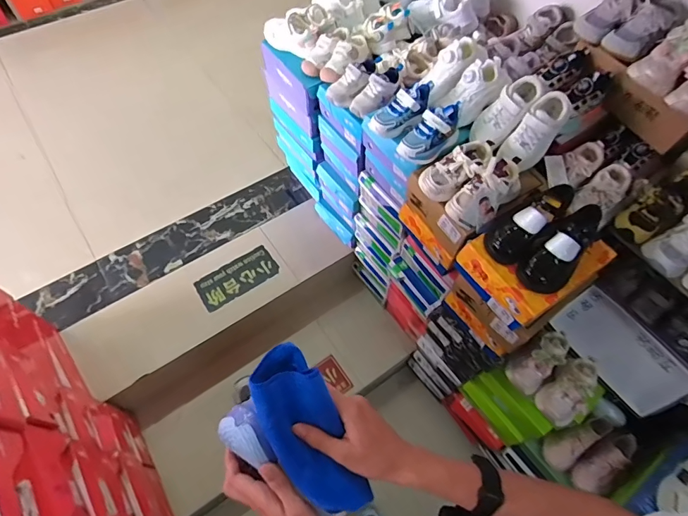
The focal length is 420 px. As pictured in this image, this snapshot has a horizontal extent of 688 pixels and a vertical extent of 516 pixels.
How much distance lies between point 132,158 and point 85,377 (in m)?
0.987

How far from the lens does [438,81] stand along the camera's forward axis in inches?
38.83

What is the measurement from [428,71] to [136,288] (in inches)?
46.85

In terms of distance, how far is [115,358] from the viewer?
1.340 metres

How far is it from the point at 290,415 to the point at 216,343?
1283mm

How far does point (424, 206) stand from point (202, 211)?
41.09 inches

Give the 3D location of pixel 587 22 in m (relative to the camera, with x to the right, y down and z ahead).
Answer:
(0.500, -0.484, 0.860)

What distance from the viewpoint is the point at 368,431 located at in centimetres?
47.0

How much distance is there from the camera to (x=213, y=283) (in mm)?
1475

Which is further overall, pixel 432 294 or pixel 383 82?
pixel 432 294

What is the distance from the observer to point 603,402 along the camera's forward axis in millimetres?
1144

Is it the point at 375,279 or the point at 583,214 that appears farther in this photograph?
the point at 375,279

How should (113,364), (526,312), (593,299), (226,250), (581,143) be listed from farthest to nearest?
1. (226,250)
2. (113,364)
3. (593,299)
4. (581,143)
5. (526,312)

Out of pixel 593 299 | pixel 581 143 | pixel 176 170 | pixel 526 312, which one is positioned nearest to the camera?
pixel 526 312

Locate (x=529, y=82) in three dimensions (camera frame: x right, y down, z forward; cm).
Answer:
(37.8, -35.8, 85.3)

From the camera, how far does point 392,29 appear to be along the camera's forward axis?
1.122 meters

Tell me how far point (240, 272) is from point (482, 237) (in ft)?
3.120

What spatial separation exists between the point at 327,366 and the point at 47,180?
1339 millimetres

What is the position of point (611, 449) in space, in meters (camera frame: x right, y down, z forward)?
(0.668, 0.478, 1.047)

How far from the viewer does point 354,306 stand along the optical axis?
1598 mm

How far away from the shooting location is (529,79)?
0.865 metres

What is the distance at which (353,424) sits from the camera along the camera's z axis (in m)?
0.469

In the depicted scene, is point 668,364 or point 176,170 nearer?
point 668,364
